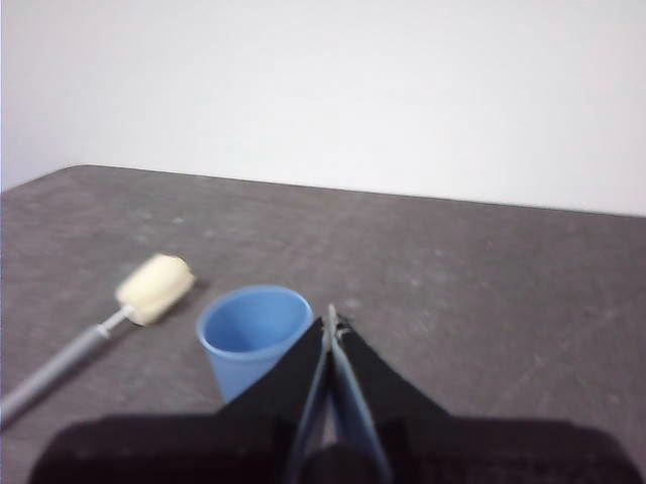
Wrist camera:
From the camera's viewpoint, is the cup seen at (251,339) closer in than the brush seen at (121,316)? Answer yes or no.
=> yes
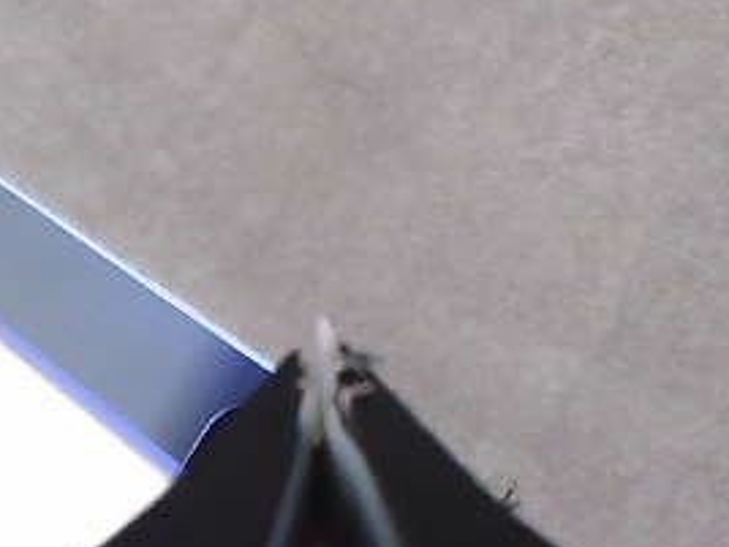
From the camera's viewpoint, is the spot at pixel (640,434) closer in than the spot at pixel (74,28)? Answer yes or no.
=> yes
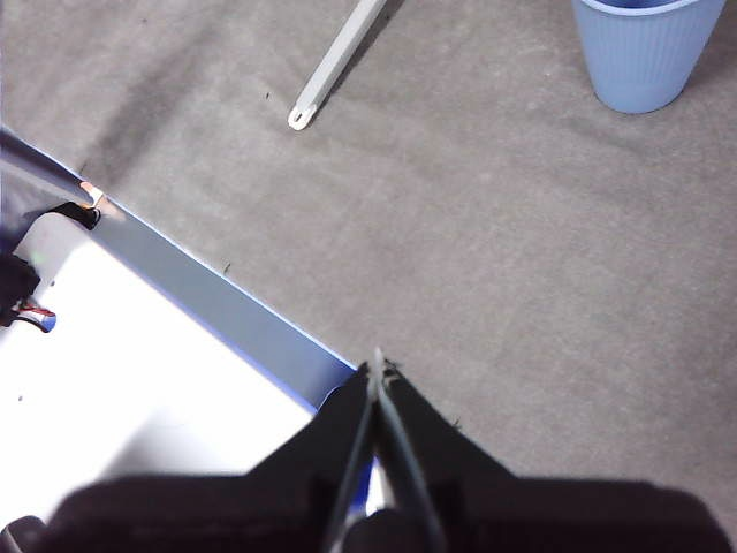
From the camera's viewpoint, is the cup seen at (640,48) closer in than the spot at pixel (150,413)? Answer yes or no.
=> yes
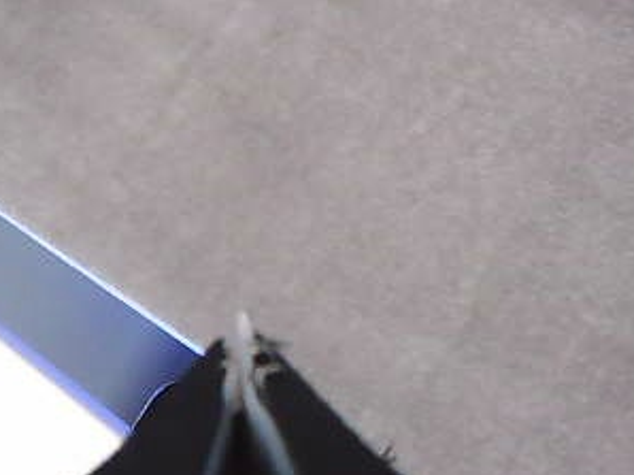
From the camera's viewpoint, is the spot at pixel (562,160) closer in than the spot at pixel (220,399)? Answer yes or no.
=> no
